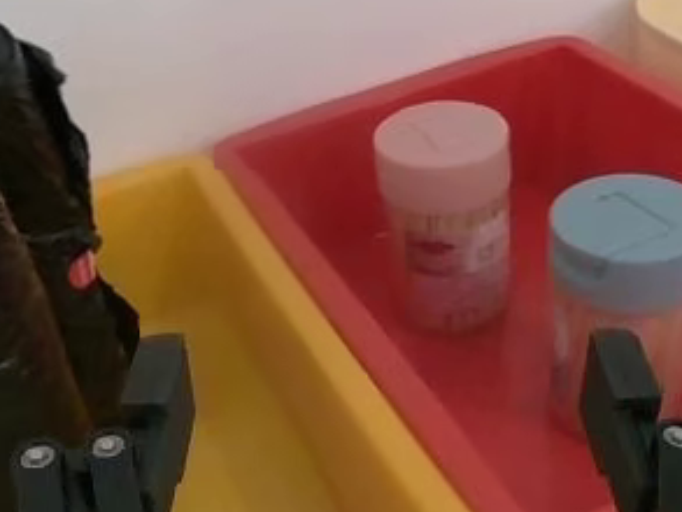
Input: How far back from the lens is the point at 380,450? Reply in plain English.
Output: The camera is separated from the point at 380,450 by 23.4 centimeters.
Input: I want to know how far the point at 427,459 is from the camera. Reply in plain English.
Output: The estimated depth of the point at 427,459 from the camera is 23.0 centimeters.
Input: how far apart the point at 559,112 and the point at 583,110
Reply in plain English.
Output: The point at 583,110 lies at a distance from the point at 559,112 of about 1.7 centimeters.
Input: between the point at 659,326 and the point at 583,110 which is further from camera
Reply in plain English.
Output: Comparing the point at 659,326 with the point at 583,110, the object at greater depth is the point at 583,110.
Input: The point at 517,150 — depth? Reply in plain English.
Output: The distance from the camera to the point at 517,150 is 43.4 centimeters.
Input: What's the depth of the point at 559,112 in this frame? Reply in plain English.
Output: The depth of the point at 559,112 is 43.1 centimeters.
